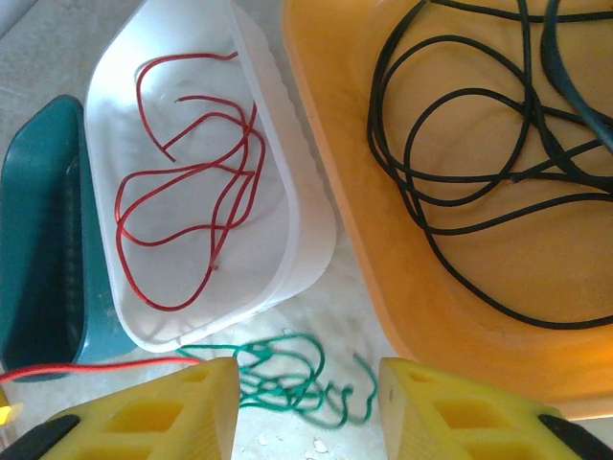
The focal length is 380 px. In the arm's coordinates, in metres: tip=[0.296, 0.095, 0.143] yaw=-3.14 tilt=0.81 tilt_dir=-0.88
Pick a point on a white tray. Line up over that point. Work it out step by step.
White tray: pixel (209, 24)
Spot straight below the gripper: (404, 343)
Error right in the image ≈ -0.162 m
Error up in the image ≈ 0.231 m
Image right, in the arm's axes = (cos(yaw), sin(yaw)) = (cos(-3.14), sin(-3.14)) = (-1.000, -0.002)
Image up, in the arm's axes = (-sin(yaw), cos(yaw)) = (0.002, -1.000)
Move = error right · image right + error up · image up = -0.162 · (-1.000, -0.002) + 0.231 · (0.002, -1.000) = (0.162, -0.231) m
Target = tip + move = (0.296, 0.095) + (0.162, -0.231) = (0.458, -0.136) m
Length of the move = √(0.162² + (-0.231)²) = 0.282 m
Lined up before the move (within 0.02 m)? 0.282 ≥ 0.02, so no
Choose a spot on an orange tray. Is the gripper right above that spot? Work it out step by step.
Orange tray: pixel (546, 263)
Spot straight below the gripper: (404, 343)
Error right in the image ≈ 0.050 m
Error up in the image ≈ 0.034 m
Image right, in the arm's axes = (cos(yaw), sin(yaw)) = (cos(-3.14), sin(-3.14)) = (-1.000, -0.002)
Image up, in the arm's axes = (-sin(yaw), cos(yaw)) = (0.002, -1.000)
Move = error right · image right + error up · image up = 0.050 · (-1.000, -0.002) + 0.034 · (0.002, -1.000) = (-0.050, -0.034) m
Target = tip + move = (0.296, 0.095) + (-0.050, -0.034) = (0.246, 0.061) m
Length of the move = √((-0.050)² + (-0.034)²) = 0.060 m
Lined up (within 0.02 m)? 0.060 ≥ 0.02, so no
